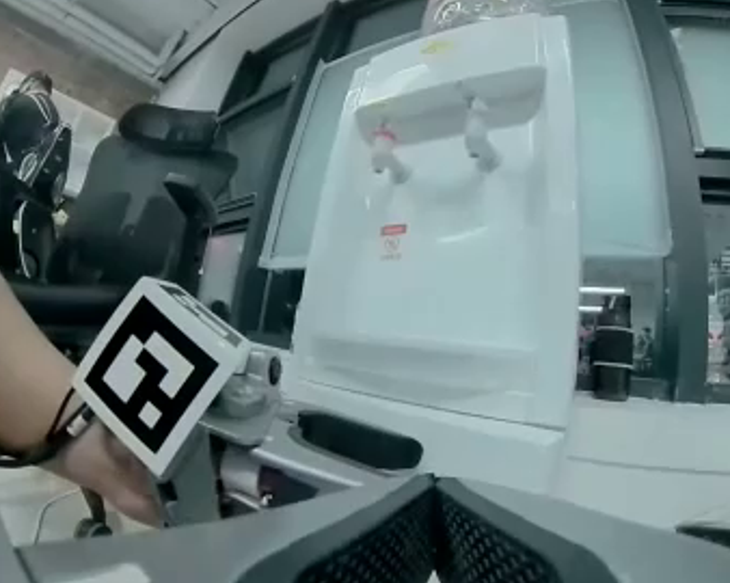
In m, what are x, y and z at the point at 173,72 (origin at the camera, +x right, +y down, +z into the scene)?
(-1.880, -2.065, 2.734)

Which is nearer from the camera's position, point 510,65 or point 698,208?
point 510,65

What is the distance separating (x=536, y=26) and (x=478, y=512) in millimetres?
441

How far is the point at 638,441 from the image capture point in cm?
39.2

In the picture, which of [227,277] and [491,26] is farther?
[227,277]

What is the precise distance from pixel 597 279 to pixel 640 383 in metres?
0.316

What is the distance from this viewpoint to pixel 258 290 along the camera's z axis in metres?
1.573

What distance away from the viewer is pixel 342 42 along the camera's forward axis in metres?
1.842

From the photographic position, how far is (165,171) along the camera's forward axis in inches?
40.57

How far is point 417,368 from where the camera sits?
10.13 inches

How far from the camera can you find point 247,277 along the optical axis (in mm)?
1547

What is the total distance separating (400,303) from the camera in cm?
33.6

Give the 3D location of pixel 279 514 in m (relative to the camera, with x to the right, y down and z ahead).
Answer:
(-0.023, 0.054, 0.071)

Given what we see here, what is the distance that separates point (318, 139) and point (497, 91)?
1.435m

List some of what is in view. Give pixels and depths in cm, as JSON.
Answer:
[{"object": "dispenser", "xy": [458, 210], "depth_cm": 32.1}]

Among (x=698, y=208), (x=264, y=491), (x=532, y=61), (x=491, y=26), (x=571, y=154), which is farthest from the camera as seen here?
(x=698, y=208)

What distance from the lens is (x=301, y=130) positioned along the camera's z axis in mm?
1680

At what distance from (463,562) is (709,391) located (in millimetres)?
870
